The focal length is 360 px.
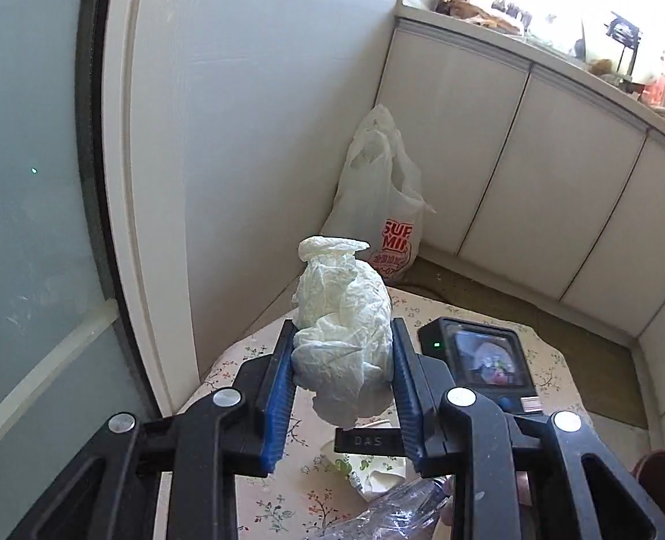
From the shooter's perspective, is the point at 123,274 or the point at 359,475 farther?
the point at 359,475

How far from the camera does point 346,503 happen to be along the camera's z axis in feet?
1.062

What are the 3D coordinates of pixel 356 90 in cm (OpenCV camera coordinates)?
(5.6, -44.3, 79.5)

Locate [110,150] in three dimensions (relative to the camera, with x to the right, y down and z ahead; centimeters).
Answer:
(-13.2, -6.8, 17.1)

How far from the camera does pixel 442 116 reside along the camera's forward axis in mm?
892

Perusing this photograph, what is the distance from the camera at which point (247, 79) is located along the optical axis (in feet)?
1.439

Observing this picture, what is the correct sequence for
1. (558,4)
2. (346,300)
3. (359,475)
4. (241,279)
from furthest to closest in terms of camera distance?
(558,4), (241,279), (359,475), (346,300)

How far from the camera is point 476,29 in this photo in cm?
71.3

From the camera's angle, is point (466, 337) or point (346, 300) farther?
point (466, 337)

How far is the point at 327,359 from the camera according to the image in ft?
0.333

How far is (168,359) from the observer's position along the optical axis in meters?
0.329

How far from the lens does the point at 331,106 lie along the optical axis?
28.39 inches

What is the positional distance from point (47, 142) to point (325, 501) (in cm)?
39.6

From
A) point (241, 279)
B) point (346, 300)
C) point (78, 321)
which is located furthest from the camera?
point (241, 279)

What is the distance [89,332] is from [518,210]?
1.049 meters

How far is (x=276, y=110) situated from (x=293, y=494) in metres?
0.556

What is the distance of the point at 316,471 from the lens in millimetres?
350

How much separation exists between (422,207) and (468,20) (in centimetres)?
78.9

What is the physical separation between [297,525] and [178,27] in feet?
1.434

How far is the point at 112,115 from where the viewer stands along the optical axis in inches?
6.27

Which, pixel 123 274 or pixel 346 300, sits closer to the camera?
pixel 346 300

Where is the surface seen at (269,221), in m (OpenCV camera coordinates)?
(-0.127, -0.096, 0.698)

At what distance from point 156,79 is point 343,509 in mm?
417
